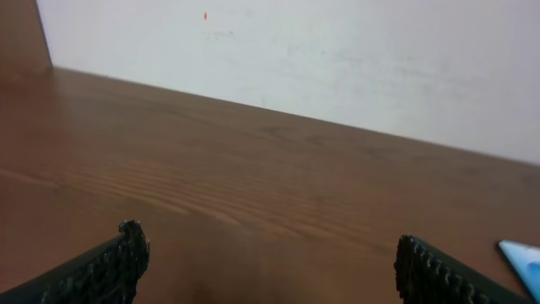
After going 0.09 metres forward, am I still short of the phone? yep
Across and up/down, how far is the phone from where the TCP is pointing? No need to be exact. right: 0.32 metres and down: 0.20 metres
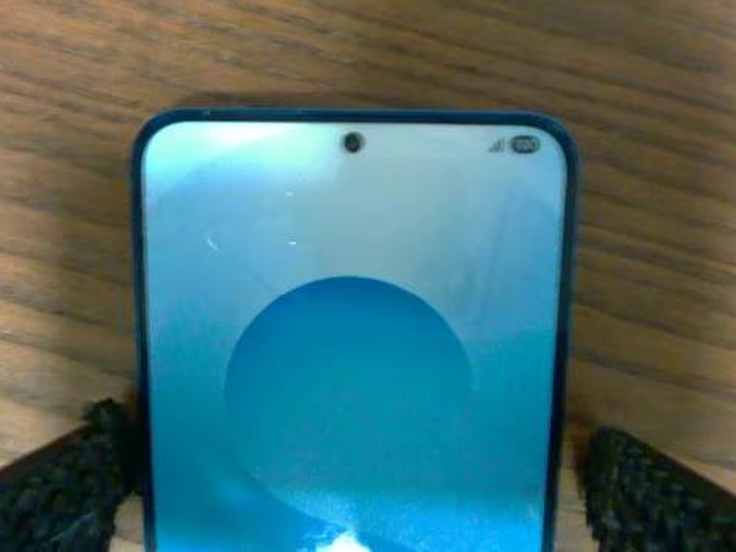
Across and up/down, how far is the phone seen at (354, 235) from where the TCP is pointing? No need to be exact. left: 0.00 metres and up: 0.04 metres
